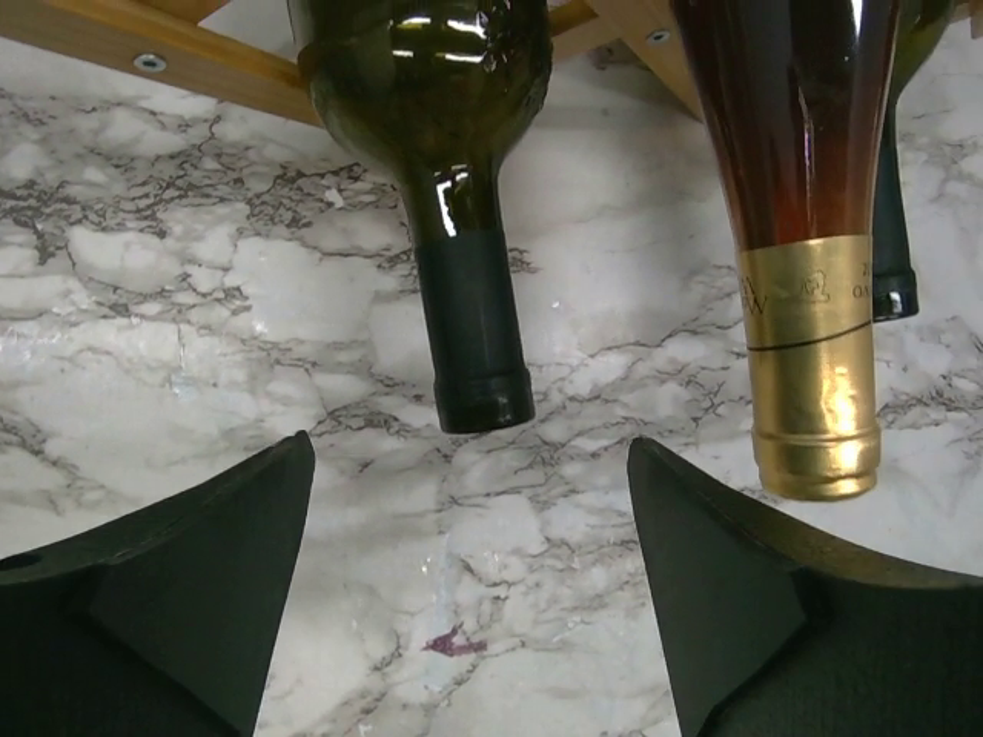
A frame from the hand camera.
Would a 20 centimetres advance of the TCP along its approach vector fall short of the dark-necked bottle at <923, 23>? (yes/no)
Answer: no
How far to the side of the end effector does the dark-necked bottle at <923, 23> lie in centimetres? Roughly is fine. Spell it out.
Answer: right by fifteen centimetres
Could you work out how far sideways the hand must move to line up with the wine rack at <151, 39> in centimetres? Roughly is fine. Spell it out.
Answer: left by eight centimetres
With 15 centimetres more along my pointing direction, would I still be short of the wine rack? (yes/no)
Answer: no
